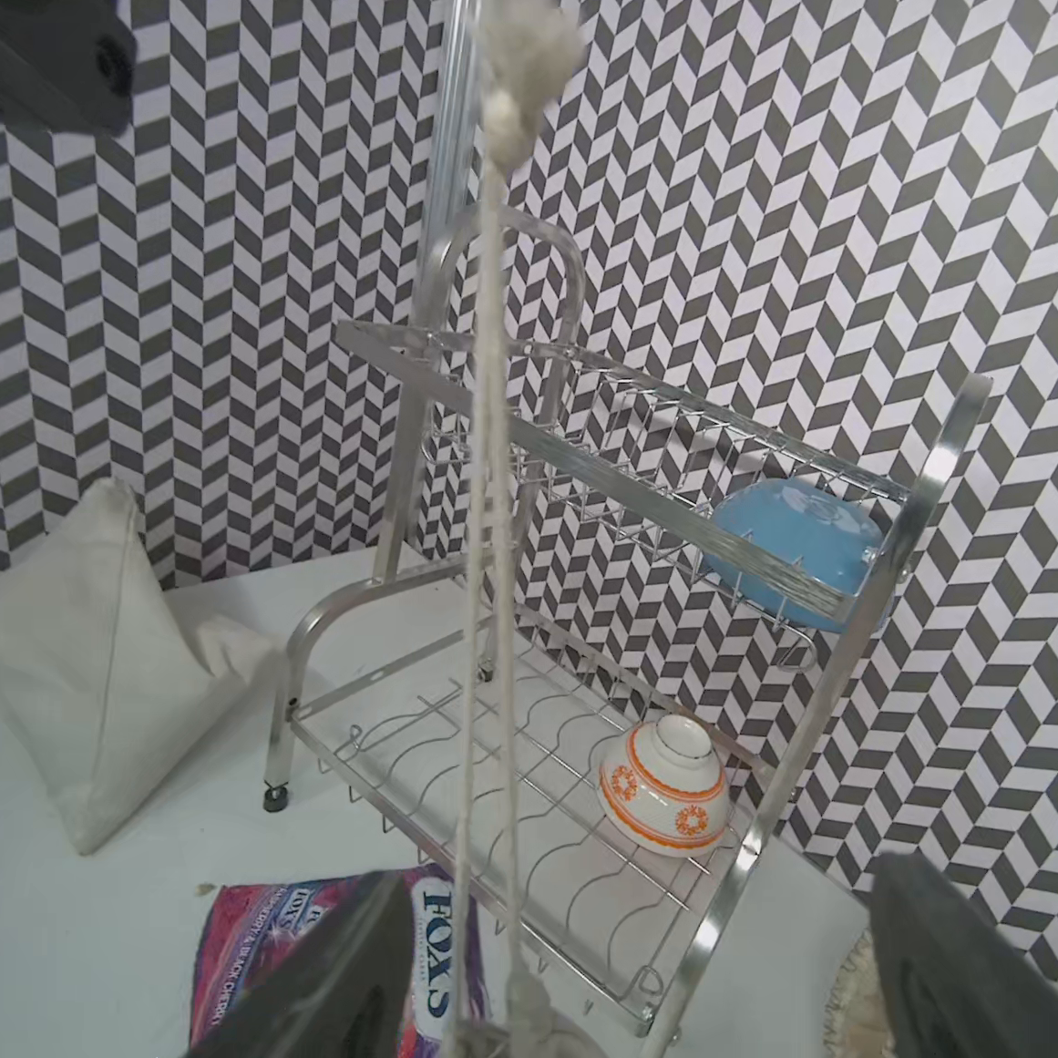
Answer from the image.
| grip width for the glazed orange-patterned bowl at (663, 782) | 101 millimeters |
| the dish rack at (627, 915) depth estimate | 475 millimeters |
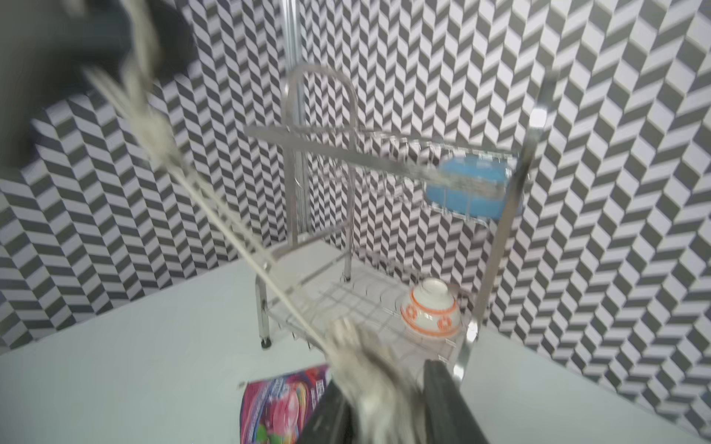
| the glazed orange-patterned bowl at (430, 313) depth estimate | 419 millimeters |
